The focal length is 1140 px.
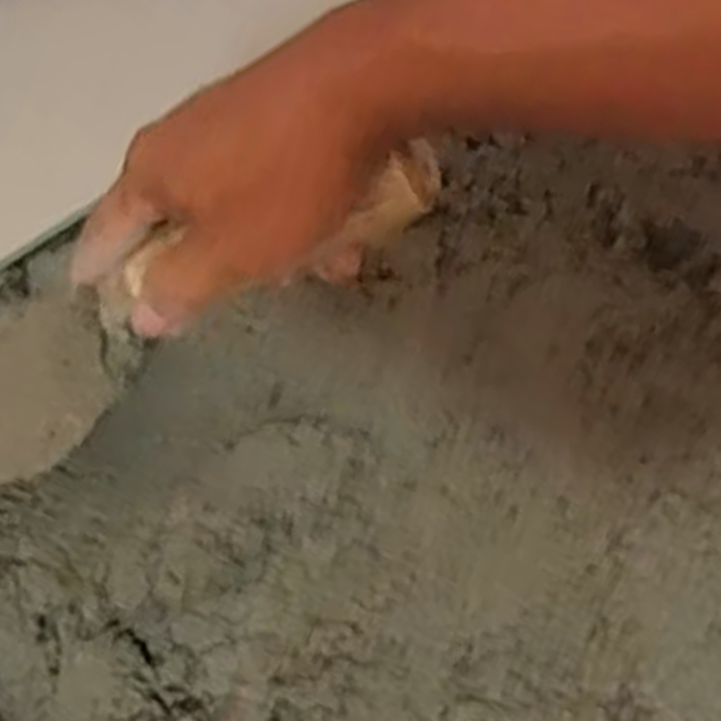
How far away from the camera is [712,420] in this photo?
1.704 ft

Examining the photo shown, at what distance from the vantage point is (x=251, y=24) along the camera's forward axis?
70.1 cm

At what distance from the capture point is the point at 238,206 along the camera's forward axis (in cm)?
34.0

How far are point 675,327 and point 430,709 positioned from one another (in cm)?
21.8

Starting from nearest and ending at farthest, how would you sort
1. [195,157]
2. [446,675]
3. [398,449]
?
[195,157]
[446,675]
[398,449]

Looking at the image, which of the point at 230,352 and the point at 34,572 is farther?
the point at 230,352

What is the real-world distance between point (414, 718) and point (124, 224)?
214 mm

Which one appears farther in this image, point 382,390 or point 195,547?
point 382,390

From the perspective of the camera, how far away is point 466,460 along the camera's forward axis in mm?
498

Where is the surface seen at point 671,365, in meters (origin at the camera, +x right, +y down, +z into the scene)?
(0.142, 0.002, 0.531)

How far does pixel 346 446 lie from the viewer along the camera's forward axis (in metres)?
0.486

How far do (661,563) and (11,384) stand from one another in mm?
273

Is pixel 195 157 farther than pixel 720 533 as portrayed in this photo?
No

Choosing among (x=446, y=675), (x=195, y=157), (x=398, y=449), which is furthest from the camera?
(x=398, y=449)

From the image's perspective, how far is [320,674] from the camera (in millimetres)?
442

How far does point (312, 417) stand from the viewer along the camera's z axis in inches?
19.71

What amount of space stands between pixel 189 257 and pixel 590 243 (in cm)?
27.7

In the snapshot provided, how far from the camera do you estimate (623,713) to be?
437mm

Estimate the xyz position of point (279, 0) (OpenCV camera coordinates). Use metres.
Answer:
(-0.050, -0.221, 0.696)

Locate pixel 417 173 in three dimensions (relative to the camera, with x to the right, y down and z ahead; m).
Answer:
(0.018, -0.060, 0.365)

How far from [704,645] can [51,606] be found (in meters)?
0.255

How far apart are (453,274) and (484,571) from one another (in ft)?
0.505

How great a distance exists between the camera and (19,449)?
1.437 ft
